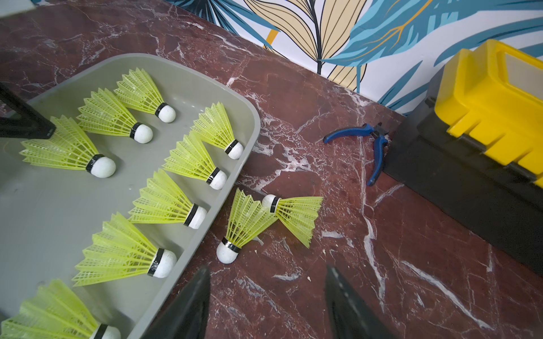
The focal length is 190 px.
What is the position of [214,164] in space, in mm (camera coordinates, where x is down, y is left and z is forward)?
(-3, 74, 270)

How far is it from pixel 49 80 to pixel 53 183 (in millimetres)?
204

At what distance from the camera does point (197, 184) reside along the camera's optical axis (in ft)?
0.90

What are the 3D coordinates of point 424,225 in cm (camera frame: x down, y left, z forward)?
(9.0, -25.9, 31.2)

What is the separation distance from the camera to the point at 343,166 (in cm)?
34.4

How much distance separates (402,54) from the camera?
409mm

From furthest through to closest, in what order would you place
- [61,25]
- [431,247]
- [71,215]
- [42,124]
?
[61,25] > [431,247] > [71,215] > [42,124]

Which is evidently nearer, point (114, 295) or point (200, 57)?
point (114, 295)

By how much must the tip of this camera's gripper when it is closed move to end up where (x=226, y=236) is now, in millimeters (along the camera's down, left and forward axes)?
(26, 49, 134)

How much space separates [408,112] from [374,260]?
383 millimetres

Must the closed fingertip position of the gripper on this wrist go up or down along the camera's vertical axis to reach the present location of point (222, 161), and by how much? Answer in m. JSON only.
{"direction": "up", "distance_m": 0.059}

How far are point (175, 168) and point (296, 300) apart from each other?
21.4 cm

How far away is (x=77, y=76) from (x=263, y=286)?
361mm

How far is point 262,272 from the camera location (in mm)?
237

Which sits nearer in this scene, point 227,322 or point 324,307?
point 227,322

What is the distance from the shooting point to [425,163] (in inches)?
11.51

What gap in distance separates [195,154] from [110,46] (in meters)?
0.35

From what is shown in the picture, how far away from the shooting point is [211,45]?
0.46 metres

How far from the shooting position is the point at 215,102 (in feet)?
1.04

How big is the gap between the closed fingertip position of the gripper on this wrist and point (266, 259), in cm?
16.2

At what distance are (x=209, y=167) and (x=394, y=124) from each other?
0.41 meters

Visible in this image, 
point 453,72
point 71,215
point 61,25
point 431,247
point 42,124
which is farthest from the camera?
point 61,25

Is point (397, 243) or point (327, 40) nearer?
point (397, 243)

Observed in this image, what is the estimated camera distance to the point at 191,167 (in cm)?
24.8

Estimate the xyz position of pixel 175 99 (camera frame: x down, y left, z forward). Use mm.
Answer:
(-113, 164, 342)

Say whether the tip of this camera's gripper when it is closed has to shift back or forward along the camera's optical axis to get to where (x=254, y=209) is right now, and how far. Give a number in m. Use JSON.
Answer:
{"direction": "forward", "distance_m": 0.126}

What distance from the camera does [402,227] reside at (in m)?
0.30
